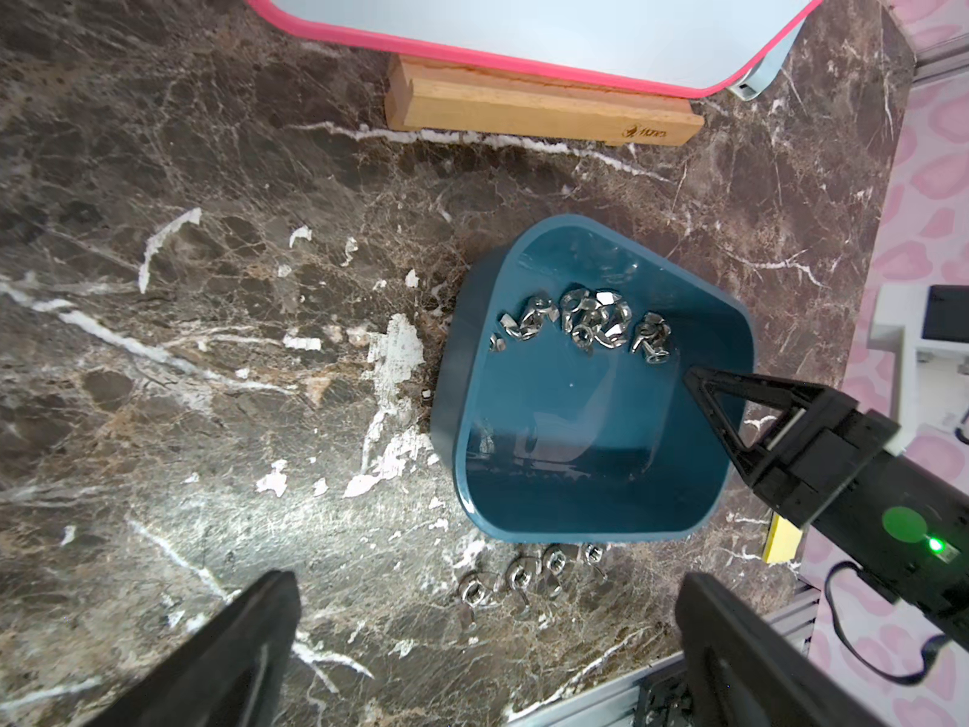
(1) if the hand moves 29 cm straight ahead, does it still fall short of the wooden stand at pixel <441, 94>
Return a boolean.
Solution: False
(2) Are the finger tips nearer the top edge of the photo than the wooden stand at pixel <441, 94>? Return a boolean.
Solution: False
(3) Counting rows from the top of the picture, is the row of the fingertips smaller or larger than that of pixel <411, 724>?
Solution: Smaller
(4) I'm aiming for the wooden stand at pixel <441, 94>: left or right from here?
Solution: left
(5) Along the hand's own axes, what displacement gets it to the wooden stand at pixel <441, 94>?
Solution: Left by 1.9 cm; up by 10.5 cm; forward by 13.5 cm
